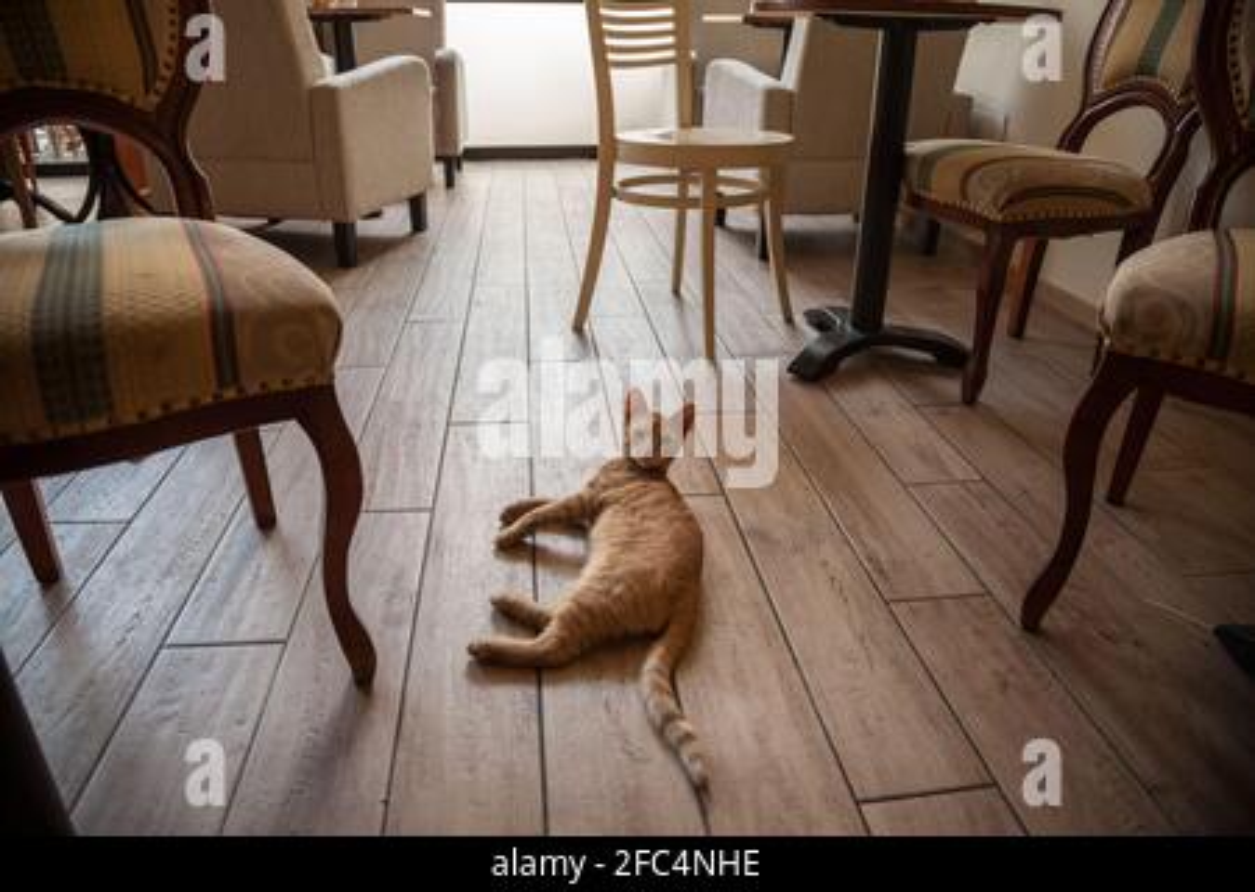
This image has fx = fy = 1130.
Could you tell me whether the carved wooden chair leg at [338, 522] would fit into a gap 0.1 m wide?
Yes

Let's figure out how wide the cream fabric armchair at [826, 118] is. Use m.
0.70 m

0.028 m wide hole, the black table column at [877, 227] pass or not
No

Camera-to-chair seat cushion at [1024, 182] range, in m?
1.99 m

Range to the carved wooden chair leg at [338, 522], in m?
1.38 m

Give me the longest visible dimension of the chair seat cushion at [1024, 182]. Use m.
0.44 m

